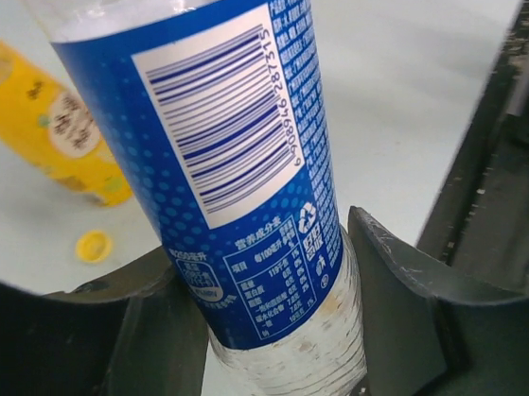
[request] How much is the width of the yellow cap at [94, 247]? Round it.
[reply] 3 centimeters.
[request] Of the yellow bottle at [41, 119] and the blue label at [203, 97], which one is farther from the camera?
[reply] The yellow bottle.
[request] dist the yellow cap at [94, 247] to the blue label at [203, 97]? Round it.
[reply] 35 centimeters.
